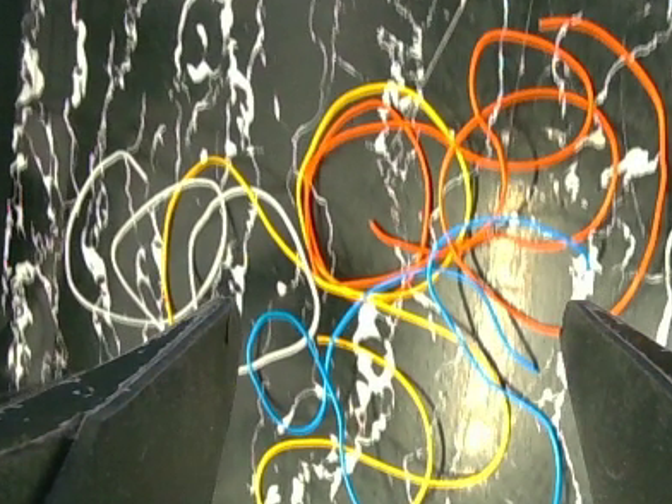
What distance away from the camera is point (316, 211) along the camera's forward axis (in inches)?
13.64

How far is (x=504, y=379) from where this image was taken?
0.294m

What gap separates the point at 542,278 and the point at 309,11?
6.98 inches

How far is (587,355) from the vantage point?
12.7 cm

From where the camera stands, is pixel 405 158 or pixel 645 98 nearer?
pixel 645 98

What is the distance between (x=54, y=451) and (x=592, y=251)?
23.4 centimetres

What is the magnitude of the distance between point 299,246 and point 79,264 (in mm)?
188

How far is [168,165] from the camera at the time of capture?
407mm

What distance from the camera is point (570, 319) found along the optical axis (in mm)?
141

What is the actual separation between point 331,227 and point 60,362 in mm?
254

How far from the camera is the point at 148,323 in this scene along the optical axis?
16.92 inches

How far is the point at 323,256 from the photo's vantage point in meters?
0.347

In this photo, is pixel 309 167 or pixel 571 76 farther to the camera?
pixel 309 167

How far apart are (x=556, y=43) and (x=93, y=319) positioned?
343 mm

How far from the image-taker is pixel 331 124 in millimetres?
336

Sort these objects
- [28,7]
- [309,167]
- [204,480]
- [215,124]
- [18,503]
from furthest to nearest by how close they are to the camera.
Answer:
[28,7]
[215,124]
[309,167]
[204,480]
[18,503]

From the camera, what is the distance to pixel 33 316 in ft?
1.648

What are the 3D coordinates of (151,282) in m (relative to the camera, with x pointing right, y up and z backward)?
(-0.112, -0.018, -0.425)

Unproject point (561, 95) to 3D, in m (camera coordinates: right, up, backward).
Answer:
(0.093, 0.065, -0.267)

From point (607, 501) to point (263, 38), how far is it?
11.86 inches

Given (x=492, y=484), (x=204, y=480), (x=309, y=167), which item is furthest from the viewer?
(x=309, y=167)

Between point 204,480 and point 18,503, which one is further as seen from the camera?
point 204,480

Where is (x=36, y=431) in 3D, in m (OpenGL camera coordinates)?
(-0.034, -0.021, -0.082)
